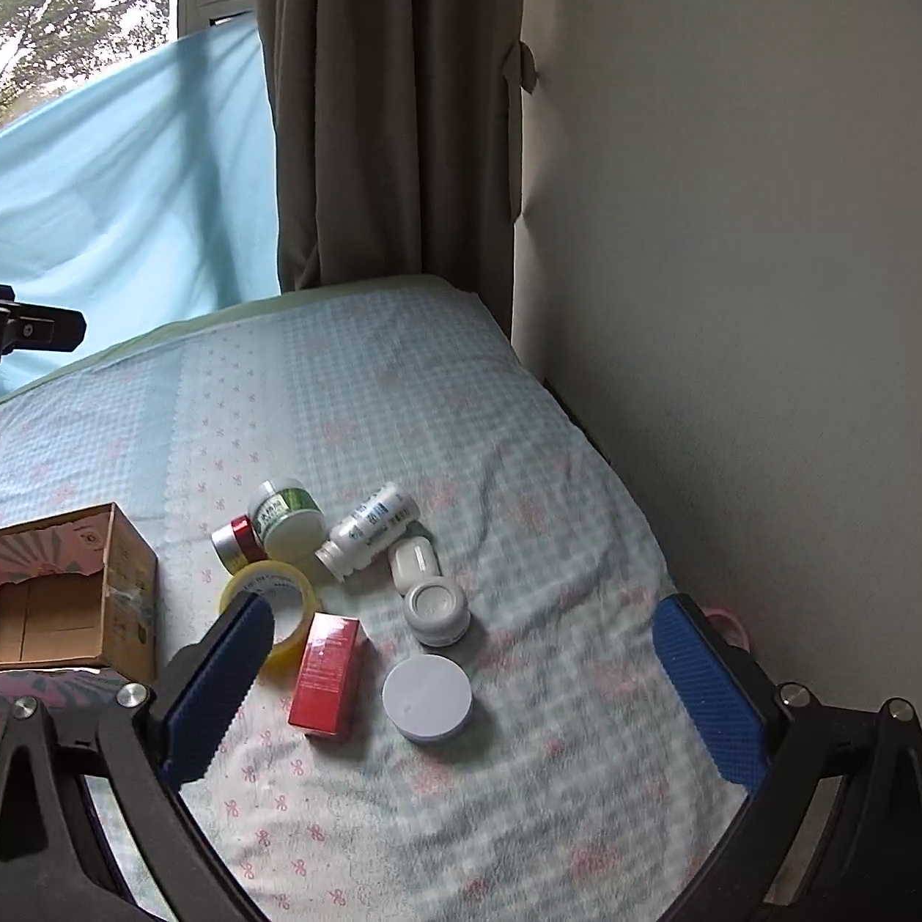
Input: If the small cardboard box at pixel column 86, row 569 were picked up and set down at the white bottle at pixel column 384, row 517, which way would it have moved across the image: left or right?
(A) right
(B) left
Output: (A) right
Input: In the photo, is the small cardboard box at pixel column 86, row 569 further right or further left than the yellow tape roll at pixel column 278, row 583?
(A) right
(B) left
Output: (B) left
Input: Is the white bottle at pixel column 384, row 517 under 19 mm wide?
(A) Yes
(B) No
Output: (B) No
